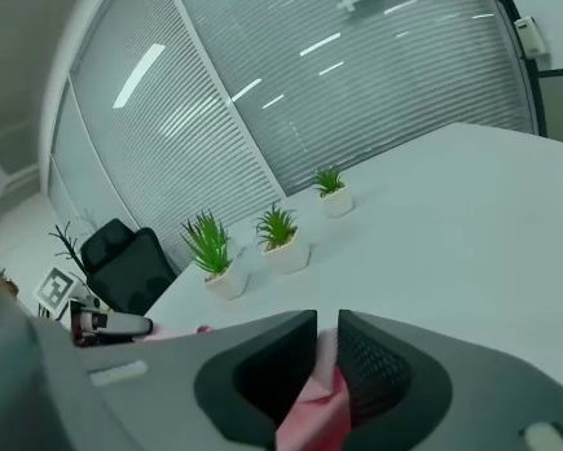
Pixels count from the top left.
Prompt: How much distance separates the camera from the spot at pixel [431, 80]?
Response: 43.0 cm

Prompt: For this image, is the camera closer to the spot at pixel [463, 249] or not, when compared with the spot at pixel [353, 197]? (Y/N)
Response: Y

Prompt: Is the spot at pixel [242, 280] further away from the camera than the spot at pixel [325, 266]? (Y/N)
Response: Y

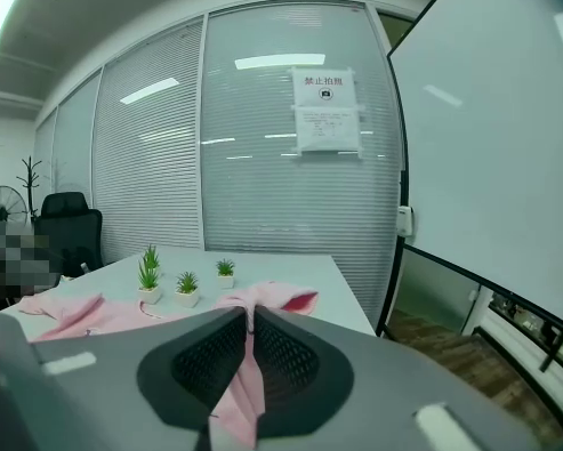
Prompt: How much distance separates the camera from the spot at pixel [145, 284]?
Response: 37.4 cm

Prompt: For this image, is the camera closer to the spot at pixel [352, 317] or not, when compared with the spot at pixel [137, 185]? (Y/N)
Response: Y

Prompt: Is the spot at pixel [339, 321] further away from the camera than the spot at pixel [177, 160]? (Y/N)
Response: N

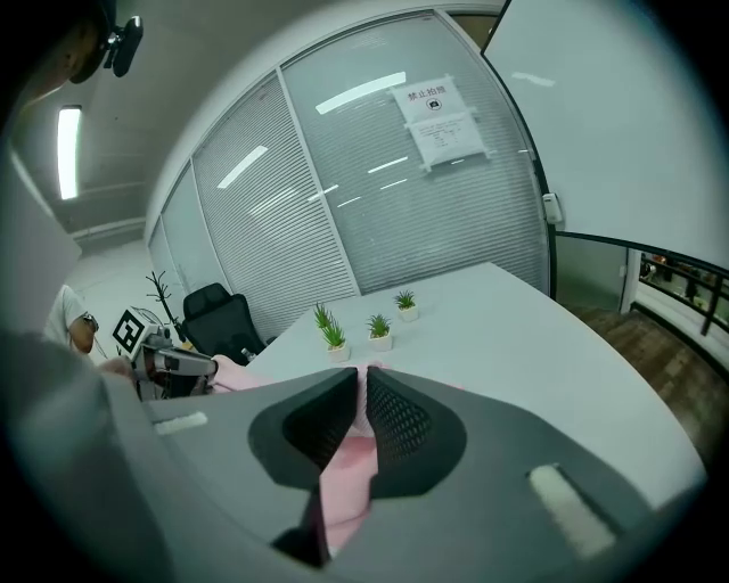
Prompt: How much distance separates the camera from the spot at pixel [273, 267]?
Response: 107.0 cm

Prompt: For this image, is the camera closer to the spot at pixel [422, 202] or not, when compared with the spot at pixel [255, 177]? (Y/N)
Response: Y

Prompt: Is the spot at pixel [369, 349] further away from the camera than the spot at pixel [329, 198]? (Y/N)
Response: N

